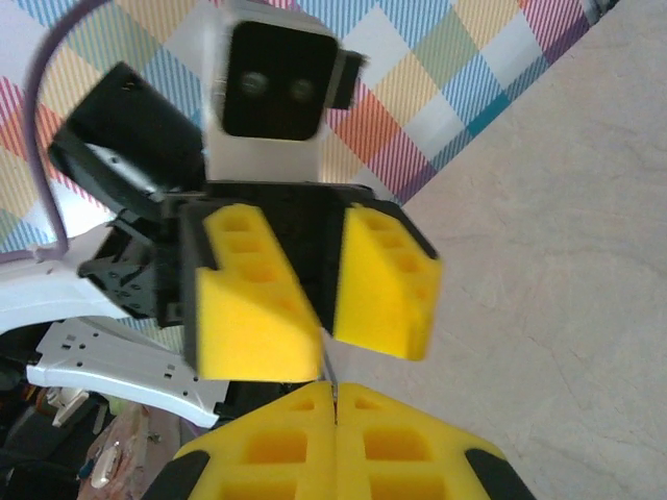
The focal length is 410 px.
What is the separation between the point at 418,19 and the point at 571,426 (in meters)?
0.59

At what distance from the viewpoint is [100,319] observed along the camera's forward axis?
449 mm

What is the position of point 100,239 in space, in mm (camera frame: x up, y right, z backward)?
(9, -172, -306)

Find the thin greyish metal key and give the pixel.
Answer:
[331,377]

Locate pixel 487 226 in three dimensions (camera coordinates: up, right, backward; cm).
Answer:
(3.3, 21.1, -54.3)

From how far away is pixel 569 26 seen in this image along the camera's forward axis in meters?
0.70

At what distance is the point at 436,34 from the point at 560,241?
39.5cm

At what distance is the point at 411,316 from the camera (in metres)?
0.13

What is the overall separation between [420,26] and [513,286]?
1.422ft

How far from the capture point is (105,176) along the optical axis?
20.8 cm

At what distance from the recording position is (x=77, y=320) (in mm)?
430

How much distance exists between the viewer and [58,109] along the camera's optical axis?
57.0 centimetres

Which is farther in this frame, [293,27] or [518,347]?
[518,347]

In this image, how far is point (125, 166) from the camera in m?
0.20

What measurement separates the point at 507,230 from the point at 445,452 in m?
0.50

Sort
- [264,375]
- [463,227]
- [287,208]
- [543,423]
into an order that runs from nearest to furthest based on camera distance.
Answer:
1. [264,375]
2. [287,208]
3. [543,423]
4. [463,227]

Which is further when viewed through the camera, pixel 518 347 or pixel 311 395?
pixel 518 347

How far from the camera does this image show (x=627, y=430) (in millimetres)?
319
